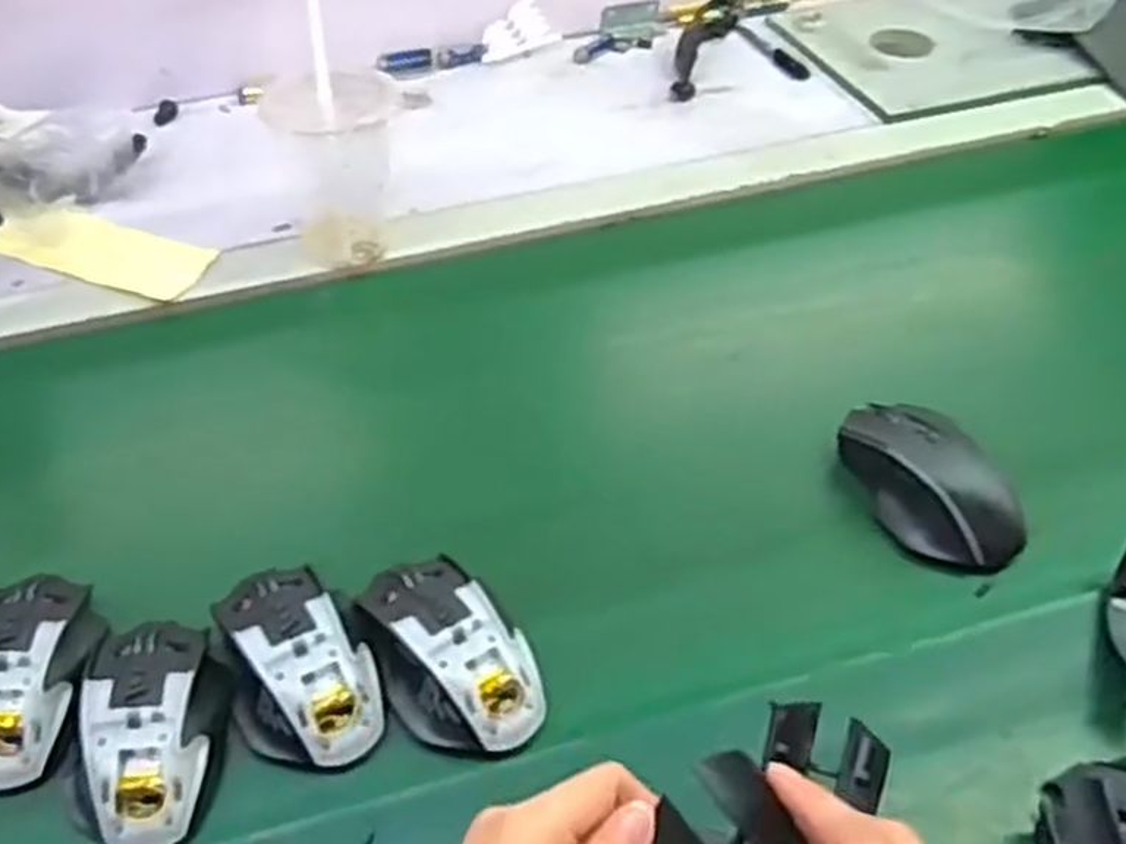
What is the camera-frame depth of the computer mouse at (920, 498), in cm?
62.8
